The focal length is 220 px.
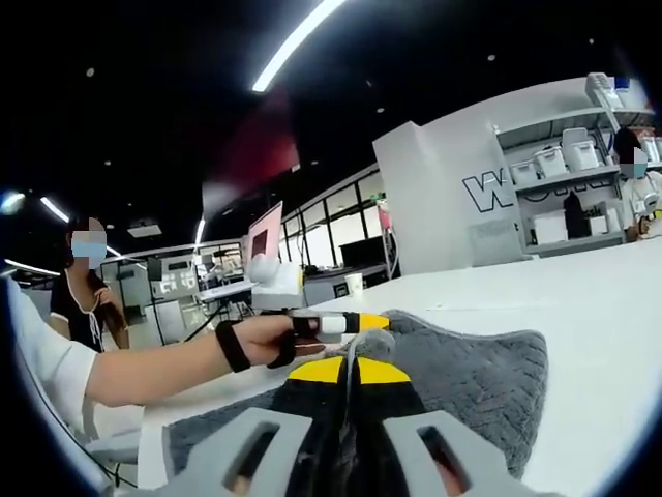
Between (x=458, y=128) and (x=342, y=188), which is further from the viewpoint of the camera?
(x=342, y=188)

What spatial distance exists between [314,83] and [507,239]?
237.0cm

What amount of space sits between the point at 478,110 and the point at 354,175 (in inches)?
107.01

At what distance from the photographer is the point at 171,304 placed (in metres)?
2.831

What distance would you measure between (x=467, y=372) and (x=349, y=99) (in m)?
2.697

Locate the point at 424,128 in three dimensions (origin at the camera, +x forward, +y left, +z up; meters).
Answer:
(2.482, -1.121, 1.804)

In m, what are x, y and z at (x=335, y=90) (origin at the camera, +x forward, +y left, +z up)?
(1.854, 0.087, 1.836)

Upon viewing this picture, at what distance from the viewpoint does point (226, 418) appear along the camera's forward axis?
15.2 cm

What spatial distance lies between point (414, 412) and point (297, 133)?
0.691 metres

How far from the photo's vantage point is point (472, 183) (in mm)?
2208

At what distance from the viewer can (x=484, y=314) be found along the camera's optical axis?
339mm

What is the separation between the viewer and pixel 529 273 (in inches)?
19.60

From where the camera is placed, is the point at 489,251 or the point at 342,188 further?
the point at 342,188

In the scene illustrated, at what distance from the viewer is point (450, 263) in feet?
7.926

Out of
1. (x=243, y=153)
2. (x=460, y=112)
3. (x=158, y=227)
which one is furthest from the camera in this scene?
(x=158, y=227)

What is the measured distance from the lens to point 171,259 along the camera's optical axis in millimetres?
4781

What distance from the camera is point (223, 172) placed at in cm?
75.3
